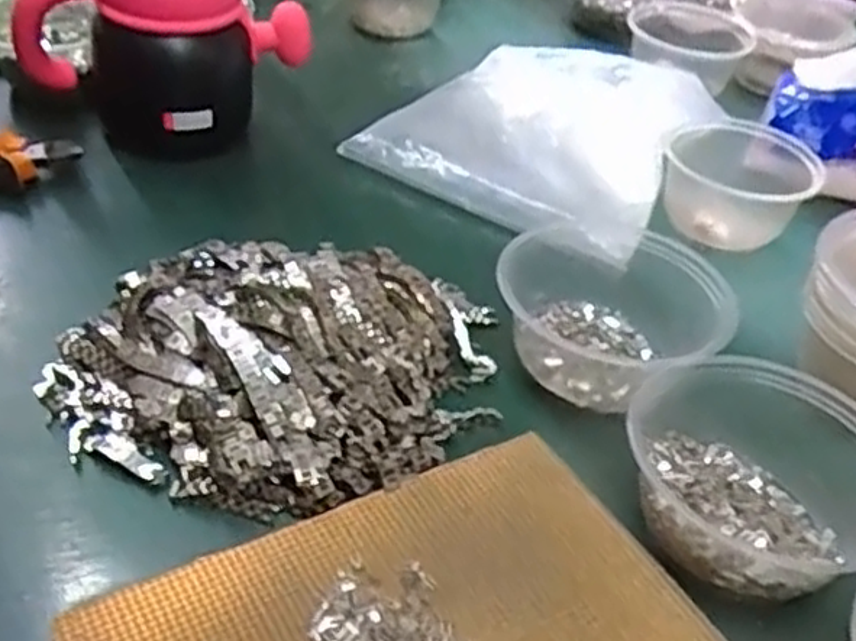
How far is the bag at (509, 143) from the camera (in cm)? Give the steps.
Edge pixels: (355, 133), (648, 225)
True size ≈ 25.1 cm
Apparent size = √((648 - 355)² + (225 - 133)²) = 307 px
Focal length ≈ 930 px
Distance from the camera = focal length · true size / apparent size = 930 · 25.1 / 307 = 76.0 cm
